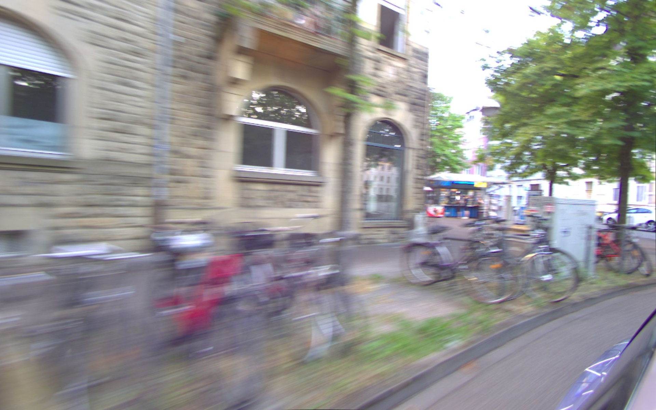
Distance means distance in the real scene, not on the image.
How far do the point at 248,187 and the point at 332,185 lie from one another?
86.5 inches

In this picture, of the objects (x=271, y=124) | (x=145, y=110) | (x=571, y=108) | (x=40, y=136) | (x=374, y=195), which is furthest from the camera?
(x=374, y=195)

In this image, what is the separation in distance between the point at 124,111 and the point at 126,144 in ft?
1.84

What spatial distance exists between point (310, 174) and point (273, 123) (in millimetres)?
1457

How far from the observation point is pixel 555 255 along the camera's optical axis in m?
5.10

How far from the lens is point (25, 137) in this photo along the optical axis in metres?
5.34

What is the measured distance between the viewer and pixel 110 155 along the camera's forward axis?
19.3 ft

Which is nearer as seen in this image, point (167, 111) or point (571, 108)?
point (167, 111)

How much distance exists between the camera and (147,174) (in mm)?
6324

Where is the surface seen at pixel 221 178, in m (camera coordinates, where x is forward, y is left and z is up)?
(7.16, 2.15, 0.46)

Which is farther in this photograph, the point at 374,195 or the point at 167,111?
the point at 374,195

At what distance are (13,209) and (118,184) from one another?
1.42m

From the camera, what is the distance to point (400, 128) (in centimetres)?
1017

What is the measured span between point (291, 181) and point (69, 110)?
4.31 meters

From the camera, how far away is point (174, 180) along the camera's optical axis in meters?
6.66

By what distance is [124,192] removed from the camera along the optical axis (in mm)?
5995

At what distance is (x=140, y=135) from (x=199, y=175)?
127cm

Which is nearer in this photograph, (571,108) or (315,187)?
(315,187)

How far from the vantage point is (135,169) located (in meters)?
6.12

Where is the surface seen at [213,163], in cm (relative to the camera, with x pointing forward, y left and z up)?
(705, 229, 75)

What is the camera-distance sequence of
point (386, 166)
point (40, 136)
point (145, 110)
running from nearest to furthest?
point (40, 136), point (145, 110), point (386, 166)

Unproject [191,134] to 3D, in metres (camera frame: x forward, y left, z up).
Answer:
(6.80, 2.65, 1.28)

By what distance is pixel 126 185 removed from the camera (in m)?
6.05
